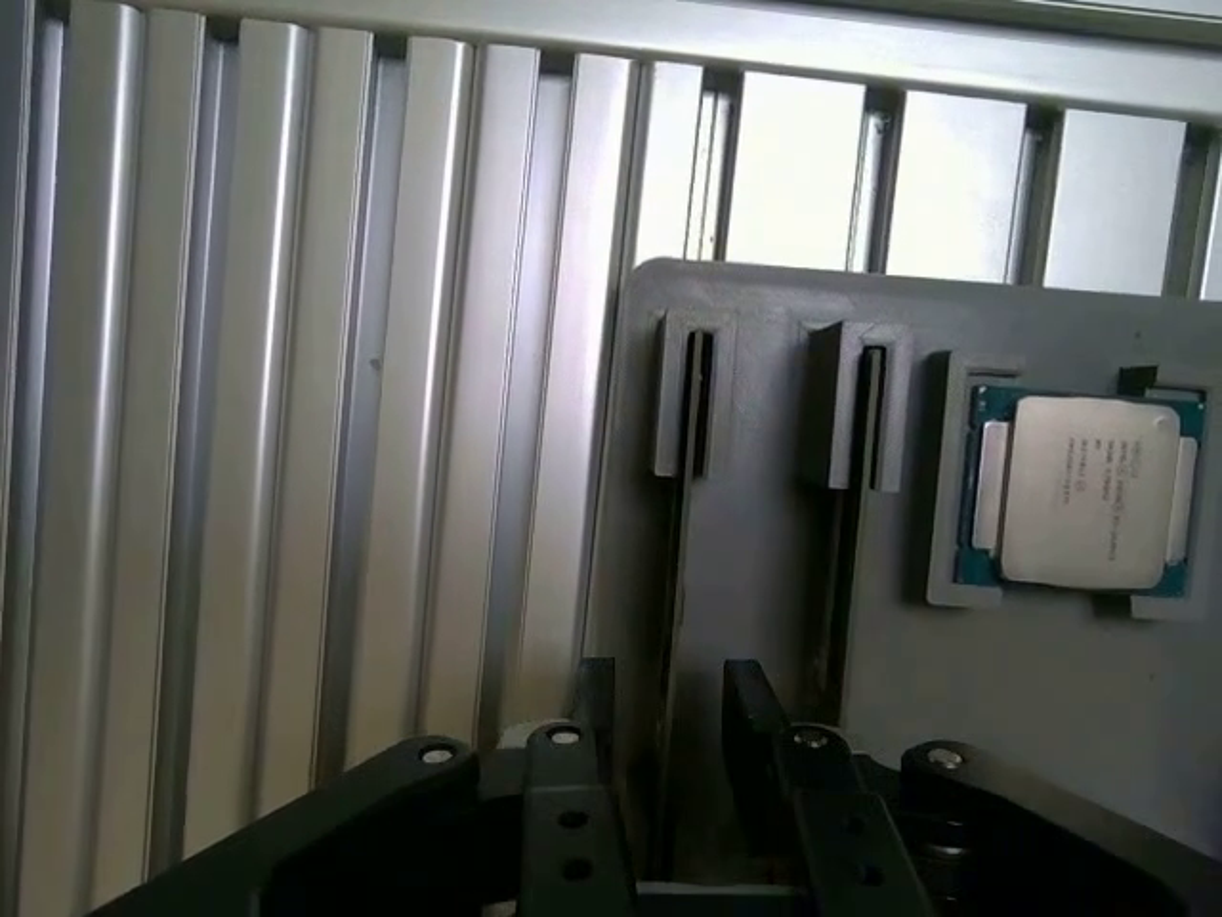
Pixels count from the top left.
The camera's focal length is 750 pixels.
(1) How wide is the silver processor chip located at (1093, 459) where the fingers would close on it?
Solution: Maybe 3.8 cm.
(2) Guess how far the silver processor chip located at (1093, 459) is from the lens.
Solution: Somewhere near 16.5 cm.
